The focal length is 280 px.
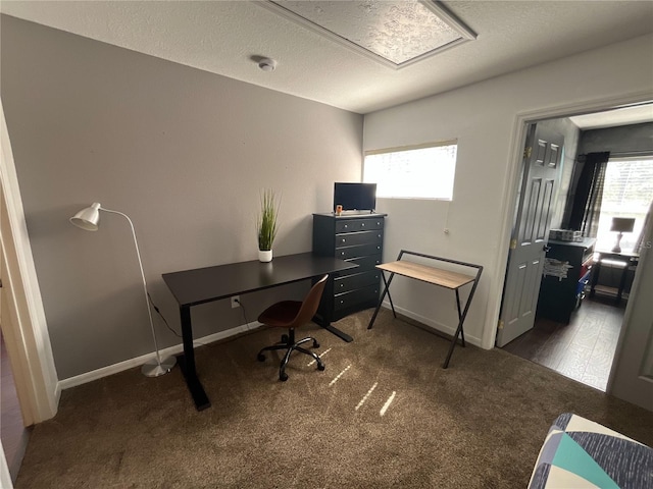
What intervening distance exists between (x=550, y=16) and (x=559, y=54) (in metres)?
0.59

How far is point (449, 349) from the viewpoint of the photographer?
8.20 feet

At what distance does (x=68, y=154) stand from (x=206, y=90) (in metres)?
1.11

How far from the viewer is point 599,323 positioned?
3225mm

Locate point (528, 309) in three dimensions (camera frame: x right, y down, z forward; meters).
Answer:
(2.14, 0.69, 2.95)

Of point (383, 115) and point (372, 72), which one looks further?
point (383, 115)

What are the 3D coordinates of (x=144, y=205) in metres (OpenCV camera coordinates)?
(-1.44, -0.31, 2.18)

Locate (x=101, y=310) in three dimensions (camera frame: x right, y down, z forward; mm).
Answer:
(-1723, 504, 2121)

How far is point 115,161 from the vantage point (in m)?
2.04

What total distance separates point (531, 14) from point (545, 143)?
141 centimetres

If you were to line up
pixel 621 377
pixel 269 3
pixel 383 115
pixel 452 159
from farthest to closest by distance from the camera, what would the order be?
pixel 383 115, pixel 452 159, pixel 621 377, pixel 269 3

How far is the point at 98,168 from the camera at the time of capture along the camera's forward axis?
6.51 ft

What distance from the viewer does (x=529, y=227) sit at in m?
2.64

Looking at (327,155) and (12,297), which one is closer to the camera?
(12,297)

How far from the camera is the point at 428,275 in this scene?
8.61ft

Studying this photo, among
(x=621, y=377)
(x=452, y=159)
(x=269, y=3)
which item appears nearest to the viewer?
(x=269, y=3)

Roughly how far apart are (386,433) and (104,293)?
225 cm

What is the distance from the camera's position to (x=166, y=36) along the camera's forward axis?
1.81 meters

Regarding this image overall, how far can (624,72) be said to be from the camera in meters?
1.77

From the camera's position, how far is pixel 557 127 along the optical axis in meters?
3.15

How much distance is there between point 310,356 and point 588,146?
4993 millimetres

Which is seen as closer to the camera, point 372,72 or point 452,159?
point 372,72

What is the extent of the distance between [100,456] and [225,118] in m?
2.53
